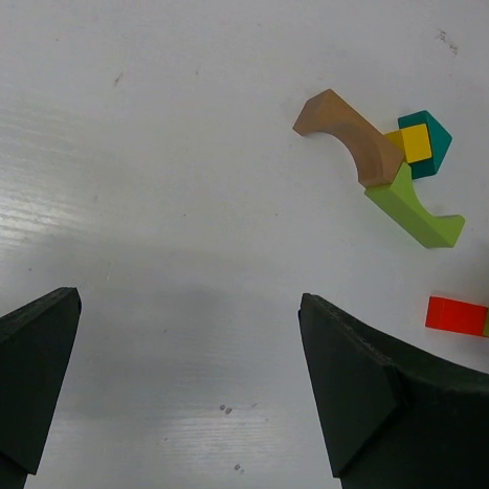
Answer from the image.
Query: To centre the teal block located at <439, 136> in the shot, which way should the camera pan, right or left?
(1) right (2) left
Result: (1) right
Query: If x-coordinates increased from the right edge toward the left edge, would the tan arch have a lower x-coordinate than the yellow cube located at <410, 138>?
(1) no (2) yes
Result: (1) no
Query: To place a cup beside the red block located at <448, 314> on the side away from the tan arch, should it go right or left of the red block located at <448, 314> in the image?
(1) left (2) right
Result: (2) right
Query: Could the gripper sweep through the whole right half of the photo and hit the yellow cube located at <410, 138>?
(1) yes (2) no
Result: (1) yes
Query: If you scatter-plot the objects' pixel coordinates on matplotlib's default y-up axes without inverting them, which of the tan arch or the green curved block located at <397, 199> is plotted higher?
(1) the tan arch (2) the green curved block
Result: (2) the green curved block
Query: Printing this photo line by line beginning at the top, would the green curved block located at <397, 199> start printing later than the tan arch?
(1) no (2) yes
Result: (2) yes
